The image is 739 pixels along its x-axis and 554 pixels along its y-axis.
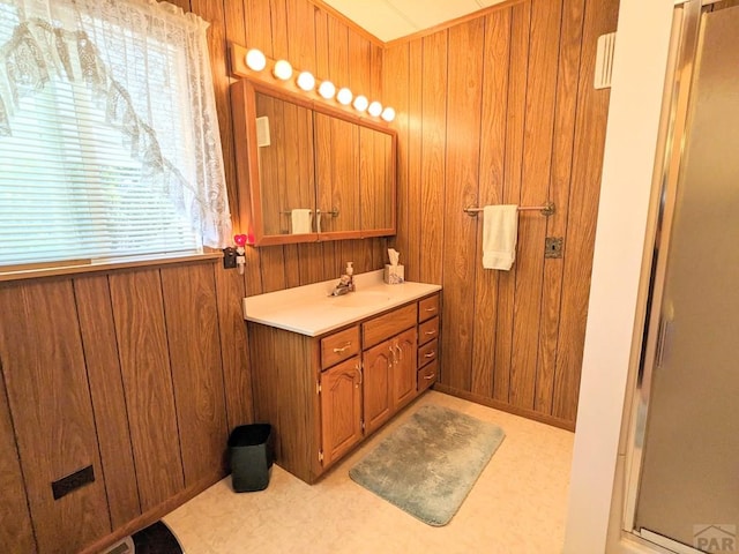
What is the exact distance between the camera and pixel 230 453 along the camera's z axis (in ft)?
5.90

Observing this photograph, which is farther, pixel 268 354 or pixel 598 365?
pixel 268 354

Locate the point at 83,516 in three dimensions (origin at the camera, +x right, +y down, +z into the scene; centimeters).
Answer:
(-112, 94, 142)

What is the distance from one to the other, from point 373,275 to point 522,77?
1.61 m

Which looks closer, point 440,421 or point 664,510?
point 664,510

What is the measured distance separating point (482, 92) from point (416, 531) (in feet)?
8.15

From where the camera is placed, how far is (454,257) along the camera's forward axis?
260cm

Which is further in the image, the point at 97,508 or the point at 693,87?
the point at 97,508

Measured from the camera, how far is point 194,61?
5.03ft

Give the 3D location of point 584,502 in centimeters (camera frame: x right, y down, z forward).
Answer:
(79, 82, 131)

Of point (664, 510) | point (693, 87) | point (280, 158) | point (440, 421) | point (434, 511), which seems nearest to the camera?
point (693, 87)

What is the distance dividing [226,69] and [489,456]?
8.08 ft

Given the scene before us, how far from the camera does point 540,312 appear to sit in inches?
90.6

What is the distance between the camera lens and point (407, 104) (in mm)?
2650

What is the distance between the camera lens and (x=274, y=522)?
1.61m

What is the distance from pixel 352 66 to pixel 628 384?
2383 millimetres

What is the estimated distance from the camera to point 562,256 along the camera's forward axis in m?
2.19

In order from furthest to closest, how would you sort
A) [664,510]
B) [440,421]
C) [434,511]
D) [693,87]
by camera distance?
1. [440,421]
2. [434,511]
3. [664,510]
4. [693,87]

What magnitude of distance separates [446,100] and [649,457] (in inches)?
88.7

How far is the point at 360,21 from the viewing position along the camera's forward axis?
2367mm

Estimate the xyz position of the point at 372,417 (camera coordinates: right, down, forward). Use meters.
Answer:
(0.02, 0.82, 2.10)

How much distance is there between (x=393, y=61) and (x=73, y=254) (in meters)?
2.38

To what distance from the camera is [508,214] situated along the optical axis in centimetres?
228
